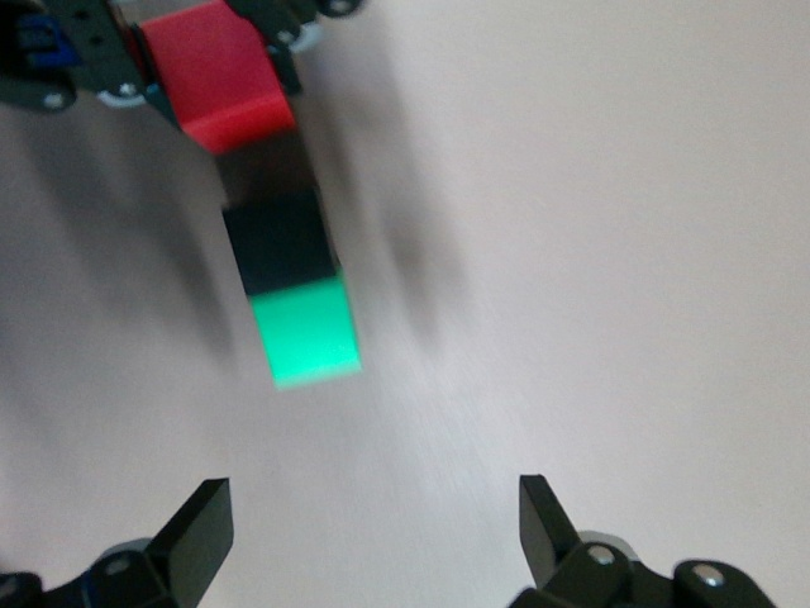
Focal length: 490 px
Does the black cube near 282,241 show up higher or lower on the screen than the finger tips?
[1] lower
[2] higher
2
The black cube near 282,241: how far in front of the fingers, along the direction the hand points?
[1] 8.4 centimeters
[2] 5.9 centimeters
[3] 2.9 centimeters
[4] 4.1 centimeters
3
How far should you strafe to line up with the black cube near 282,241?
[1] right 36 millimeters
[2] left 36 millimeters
2
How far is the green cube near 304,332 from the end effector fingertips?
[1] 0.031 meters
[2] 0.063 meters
2
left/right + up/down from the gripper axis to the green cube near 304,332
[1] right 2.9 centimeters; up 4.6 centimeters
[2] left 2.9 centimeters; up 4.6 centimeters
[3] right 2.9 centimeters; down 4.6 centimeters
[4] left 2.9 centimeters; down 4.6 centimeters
2
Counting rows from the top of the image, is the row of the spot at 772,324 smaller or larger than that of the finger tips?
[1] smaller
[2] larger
1
